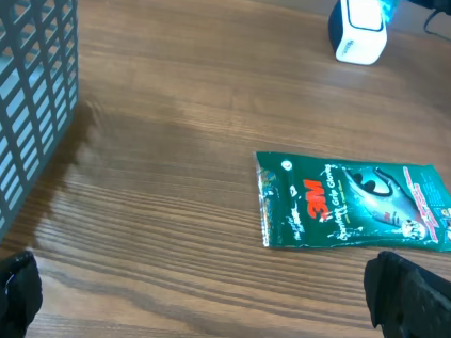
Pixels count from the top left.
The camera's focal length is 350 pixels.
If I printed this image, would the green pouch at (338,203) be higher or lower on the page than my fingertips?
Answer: higher
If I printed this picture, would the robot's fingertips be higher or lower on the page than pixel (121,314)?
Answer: higher
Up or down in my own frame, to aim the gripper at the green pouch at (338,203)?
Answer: down
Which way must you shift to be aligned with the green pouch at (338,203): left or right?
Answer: right
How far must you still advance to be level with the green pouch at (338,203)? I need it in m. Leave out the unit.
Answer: 0.313
